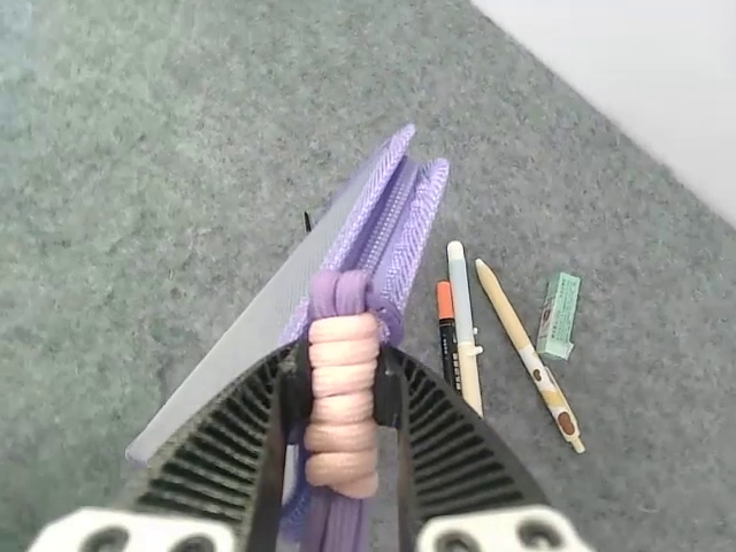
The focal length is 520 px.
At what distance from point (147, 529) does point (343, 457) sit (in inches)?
2.43

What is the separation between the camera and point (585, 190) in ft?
1.28

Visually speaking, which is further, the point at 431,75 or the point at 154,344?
the point at 431,75

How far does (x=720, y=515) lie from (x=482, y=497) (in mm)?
366

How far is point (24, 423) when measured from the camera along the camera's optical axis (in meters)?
0.29

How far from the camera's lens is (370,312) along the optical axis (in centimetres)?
13.7

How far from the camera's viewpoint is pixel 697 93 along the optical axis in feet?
1.20

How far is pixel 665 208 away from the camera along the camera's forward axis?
0.40 meters

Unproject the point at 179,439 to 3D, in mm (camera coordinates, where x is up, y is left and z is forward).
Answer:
(-30, 36, 95)

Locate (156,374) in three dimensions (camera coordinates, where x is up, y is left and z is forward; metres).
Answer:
(-0.058, 0.131, 0.307)

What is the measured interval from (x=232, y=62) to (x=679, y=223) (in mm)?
349

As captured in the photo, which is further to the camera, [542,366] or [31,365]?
[542,366]

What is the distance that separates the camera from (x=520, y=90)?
39.8cm

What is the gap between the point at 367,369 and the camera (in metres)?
0.13

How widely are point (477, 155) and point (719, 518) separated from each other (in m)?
0.30

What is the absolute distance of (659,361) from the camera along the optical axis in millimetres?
369

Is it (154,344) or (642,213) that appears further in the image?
(642,213)

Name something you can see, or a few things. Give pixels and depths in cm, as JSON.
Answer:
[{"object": "yellow pen", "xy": [524, 360], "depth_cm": 34.8}, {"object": "orange-capped marker", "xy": [445, 331], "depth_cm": 34.1}, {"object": "green eraser", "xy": [559, 316], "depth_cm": 34.9}]
